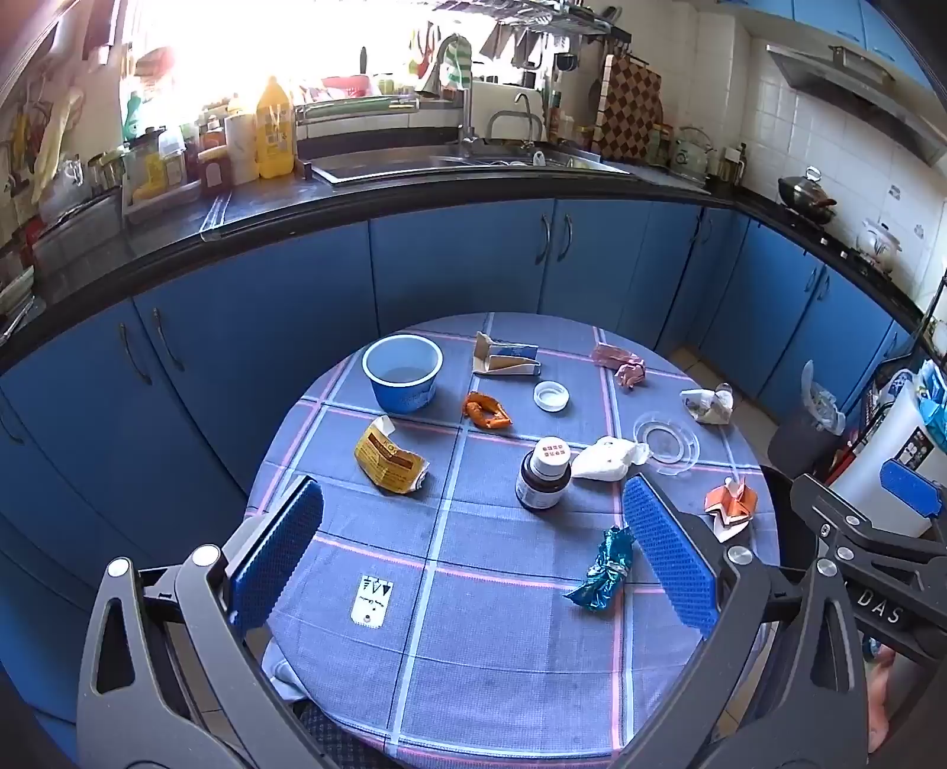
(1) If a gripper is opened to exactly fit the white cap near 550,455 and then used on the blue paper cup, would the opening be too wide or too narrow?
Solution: too narrow
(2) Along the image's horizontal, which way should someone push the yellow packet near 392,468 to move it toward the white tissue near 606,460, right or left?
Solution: right
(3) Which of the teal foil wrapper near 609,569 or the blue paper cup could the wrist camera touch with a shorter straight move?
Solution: the teal foil wrapper
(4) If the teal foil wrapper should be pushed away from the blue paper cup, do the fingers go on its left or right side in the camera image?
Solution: left
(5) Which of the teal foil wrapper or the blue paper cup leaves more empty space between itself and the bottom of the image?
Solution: the blue paper cup
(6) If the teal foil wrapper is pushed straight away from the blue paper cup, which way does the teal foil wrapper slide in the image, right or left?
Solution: right
